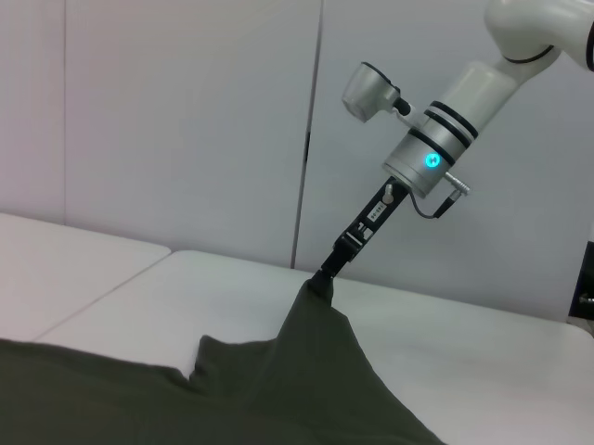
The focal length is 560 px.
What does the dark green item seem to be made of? Soft fabric
In this picture, how far from the camera is the surface at (x=114, y=412), in inches? 18.3 inches
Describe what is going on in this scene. A silver and white robot arm reaches in from the upper right and pinches a dark green cloth with its black gripper, lifting part of it into a peak. The rest of the cloth lies on a white tabletop. Behind the table are plain, light grey wall panels.
the surface at (x=484, y=181) vs the cloth seen at (x=306, y=390), which is further away the surface at (x=484, y=181)
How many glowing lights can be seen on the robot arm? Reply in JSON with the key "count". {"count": 1}
Are the camera and the surface at (x=427, y=372) separated by more than 55 inches? no
Compute the depth of the surface at (x=227, y=63) in camera coordinates. Give it in inches. 31.7 inches
